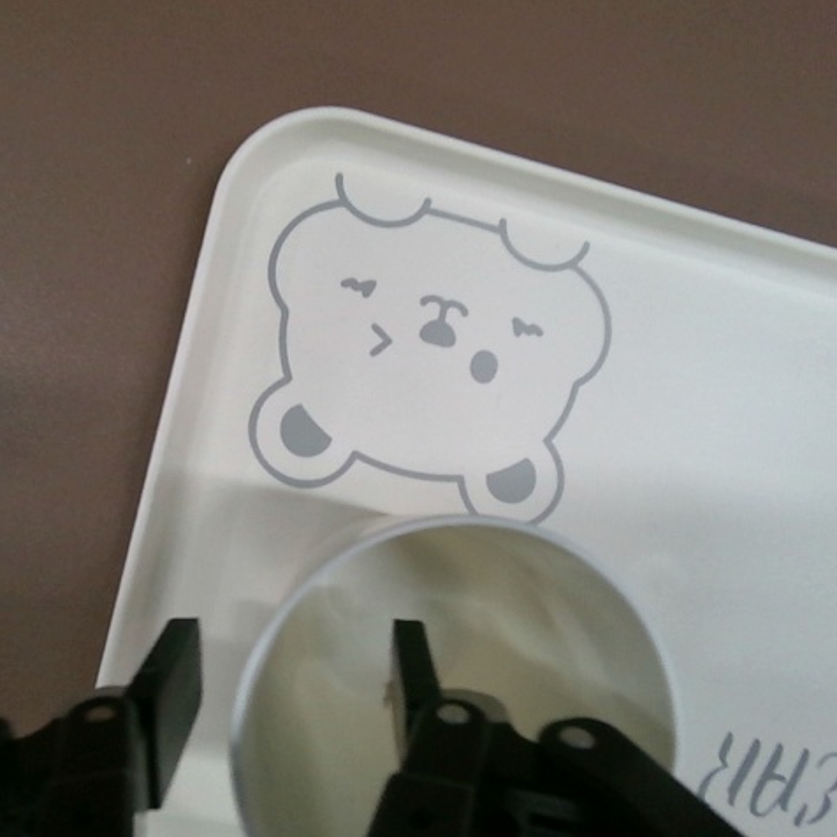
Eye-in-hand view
how far should the hand go to the side and up or down to be in front of the tray at pixel (751, 382)
Measure in centimetres. Positive means right and up.

14.0, 7.0

Relative to my fingertips, how far to the side is the cup at pixel (509, 642)? Measure in centimetres. Use signs: + is right.

5.8

Robot, how far forward along the tool axis is the tray at pixel (751, 382) from your fingertips? Measure in centimetres.

5.3

What's the range from the camera to the cup at pixel (509, 642)? Measure in centimetres.

18.9

